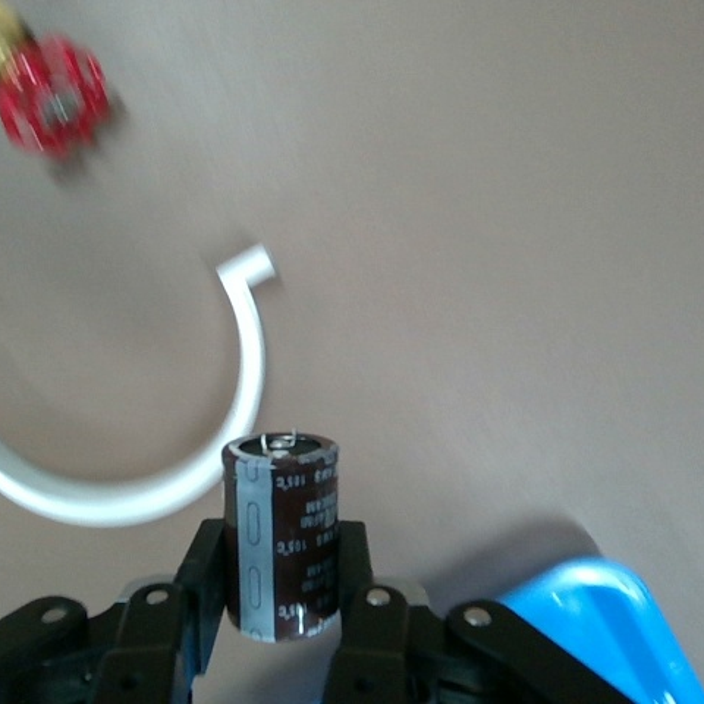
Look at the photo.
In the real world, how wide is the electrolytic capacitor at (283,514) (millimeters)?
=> 28 mm
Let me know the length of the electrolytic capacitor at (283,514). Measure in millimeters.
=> 50 mm
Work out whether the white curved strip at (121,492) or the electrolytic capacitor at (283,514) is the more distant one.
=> The white curved strip
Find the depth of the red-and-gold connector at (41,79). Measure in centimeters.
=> 23.5 cm
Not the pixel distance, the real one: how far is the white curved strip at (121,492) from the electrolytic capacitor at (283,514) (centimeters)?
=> 19.8 cm
